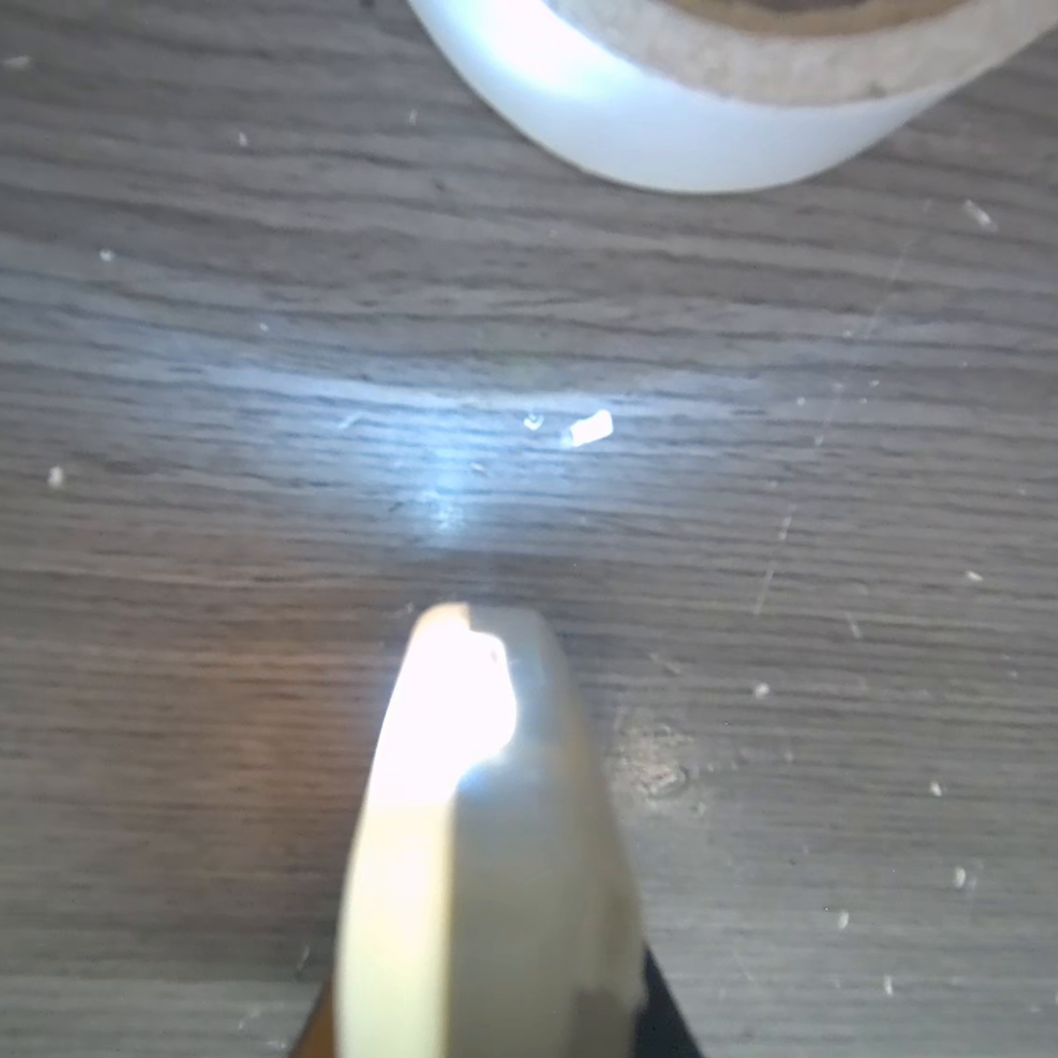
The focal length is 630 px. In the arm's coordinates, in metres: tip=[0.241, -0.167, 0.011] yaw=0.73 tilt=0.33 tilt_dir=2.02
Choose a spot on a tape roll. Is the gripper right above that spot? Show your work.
Tape roll: at (678, 95)
Spot straight below the gripper: (477, 872)
Error right in the picture ≈ 0.018 m
Error up in the picture ≈ 0.095 m
Picture right, in the arm's axes = (cos(yaw), sin(yaw)) = (cos(0.73), sin(0.73)) = (0.745, 0.667)
Picture up, in the arm's axes = (-sin(yaw), cos(yaw)) = (-0.667, 0.745)
Move = error right × picture right + error up × picture up = 0.018 × (0.745, 0.667) + 0.095 × (-0.667, 0.745) = (-0.050, 0.083) m
Target = tip + move = (0.241, -0.167) + (-0.050, 0.083) = (0.191, -0.084) m
Distance to move = √((-0.050)² + 0.083²) = 0.097 m
Lined up (within 0.02 m)? 0.097 ≥ 0.02, so no
